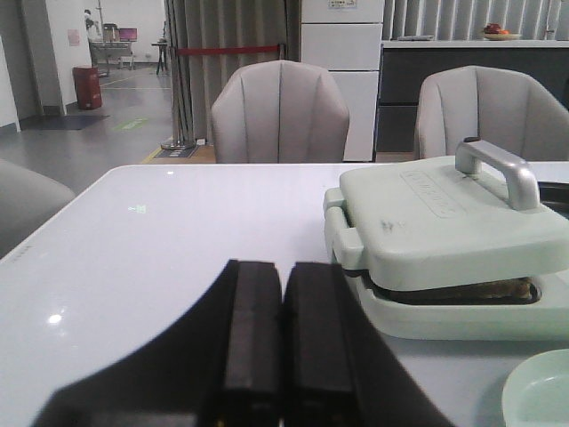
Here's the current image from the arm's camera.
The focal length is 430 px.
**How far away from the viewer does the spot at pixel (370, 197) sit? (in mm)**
461

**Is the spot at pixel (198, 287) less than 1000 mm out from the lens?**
Yes

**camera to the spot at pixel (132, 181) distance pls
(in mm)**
839

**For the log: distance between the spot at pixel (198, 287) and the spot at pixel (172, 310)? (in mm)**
47

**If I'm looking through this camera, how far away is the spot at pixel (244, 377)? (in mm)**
74

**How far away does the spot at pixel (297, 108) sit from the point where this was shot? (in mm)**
1610

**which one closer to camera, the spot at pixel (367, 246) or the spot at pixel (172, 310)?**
spot at pixel (367, 246)

